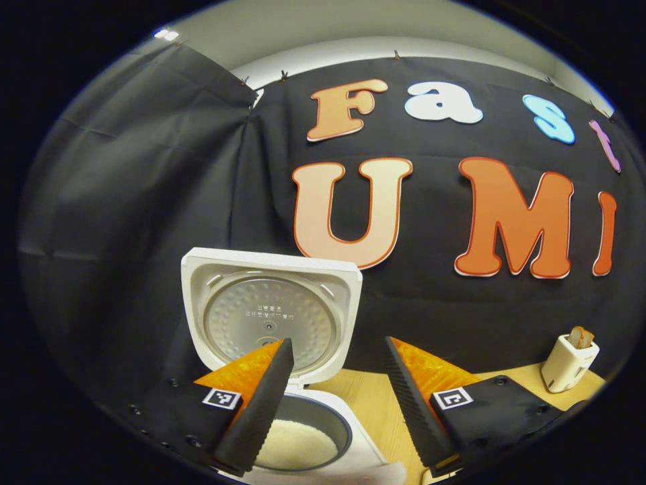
[request] How far off is the spot at pixel (300, 203) from whoever took this picture? Use m.
[reply] 0.629
[request] Depth-wise, the spot at pixel (375, 140) or the spot at pixel (480, 284): which comes first?
[reply] spot at pixel (480, 284)
[request] Which is closer to the camera if you compare the spot at pixel (396, 312) and the spot at pixel (483, 255)?
[reply] spot at pixel (483, 255)
[request] So how far away from us is the spot at pixel (508, 153) in this picture? Use m.
[reply] 0.351
[request] Can you tell how far the spot at pixel (374, 277) is from the camera? Use m.
[reply] 0.520
